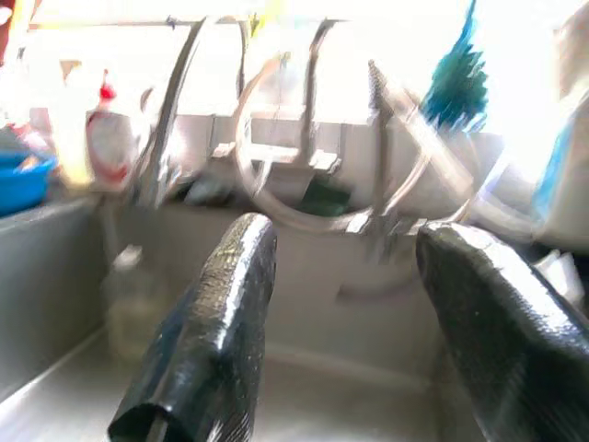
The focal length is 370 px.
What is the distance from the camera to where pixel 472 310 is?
0.07 m

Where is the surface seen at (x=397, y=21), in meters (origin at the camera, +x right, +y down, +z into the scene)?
(0.132, -0.252, 0.474)

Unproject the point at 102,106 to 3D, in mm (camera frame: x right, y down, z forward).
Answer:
(-291, -166, 553)

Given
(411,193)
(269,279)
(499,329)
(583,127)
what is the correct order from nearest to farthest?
(499,329)
(269,279)
(583,127)
(411,193)

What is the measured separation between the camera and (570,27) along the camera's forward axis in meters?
0.32

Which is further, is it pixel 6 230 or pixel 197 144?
pixel 197 144

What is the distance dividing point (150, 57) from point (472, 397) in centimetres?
64.0

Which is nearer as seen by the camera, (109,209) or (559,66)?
(559,66)

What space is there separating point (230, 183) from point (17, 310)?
32.3 cm

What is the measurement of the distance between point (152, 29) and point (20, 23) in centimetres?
22.8

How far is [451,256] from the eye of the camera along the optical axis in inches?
3.14

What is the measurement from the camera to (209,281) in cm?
6.5

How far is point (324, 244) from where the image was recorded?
512mm

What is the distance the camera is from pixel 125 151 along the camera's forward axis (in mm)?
564

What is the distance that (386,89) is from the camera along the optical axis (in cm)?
34.7

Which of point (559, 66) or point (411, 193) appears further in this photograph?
point (411, 193)

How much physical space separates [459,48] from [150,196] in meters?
0.32

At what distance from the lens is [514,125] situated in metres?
0.44

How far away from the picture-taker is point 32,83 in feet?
2.06

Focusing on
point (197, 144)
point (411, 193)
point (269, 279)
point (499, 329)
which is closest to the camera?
point (499, 329)

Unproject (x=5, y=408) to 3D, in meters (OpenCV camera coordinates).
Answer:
(-0.365, 0.243, 0.463)

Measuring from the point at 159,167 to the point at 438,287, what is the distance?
0.32 m

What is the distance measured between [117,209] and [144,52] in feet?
0.84
